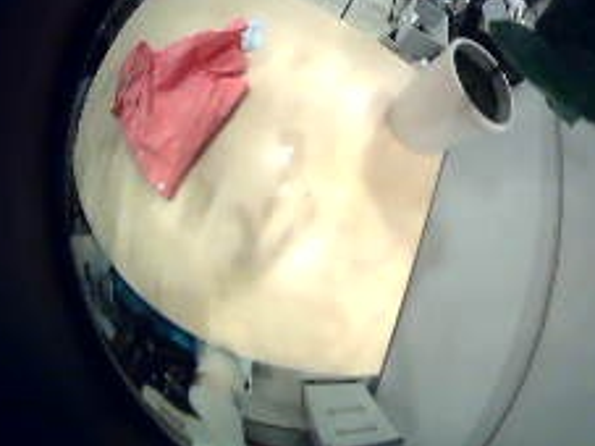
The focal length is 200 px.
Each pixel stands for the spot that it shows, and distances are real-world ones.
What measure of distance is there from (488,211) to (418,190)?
1.747 feet

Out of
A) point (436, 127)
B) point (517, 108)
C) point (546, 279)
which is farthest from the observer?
point (517, 108)

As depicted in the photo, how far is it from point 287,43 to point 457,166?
1021 millimetres

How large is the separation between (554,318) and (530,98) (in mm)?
1008

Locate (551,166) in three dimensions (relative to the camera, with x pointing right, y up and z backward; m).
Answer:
(0.842, 0.161, -0.257)

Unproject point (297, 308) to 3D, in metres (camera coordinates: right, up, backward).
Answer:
(-0.012, -0.160, -0.397)

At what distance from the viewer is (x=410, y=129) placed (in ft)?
1.011

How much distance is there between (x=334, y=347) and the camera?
404 mm

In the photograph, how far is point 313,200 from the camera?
0.384 metres

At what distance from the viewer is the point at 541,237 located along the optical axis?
0.303m

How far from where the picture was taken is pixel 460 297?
2.069 ft

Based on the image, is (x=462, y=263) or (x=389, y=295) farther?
(x=462, y=263)

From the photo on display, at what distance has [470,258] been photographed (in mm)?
614

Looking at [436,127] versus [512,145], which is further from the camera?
[512,145]

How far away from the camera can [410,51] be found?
79.7cm

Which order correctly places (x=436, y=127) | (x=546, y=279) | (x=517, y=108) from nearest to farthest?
(x=436, y=127), (x=546, y=279), (x=517, y=108)

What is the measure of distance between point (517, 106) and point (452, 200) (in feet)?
2.107

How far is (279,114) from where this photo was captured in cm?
37.3

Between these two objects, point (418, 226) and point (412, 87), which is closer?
point (412, 87)

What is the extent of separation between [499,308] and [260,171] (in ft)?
2.759

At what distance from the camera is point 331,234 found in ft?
1.272

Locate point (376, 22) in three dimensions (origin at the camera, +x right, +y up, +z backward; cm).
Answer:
(37.2, 156.9, -102.0)

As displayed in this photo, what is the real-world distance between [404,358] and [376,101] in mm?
1200
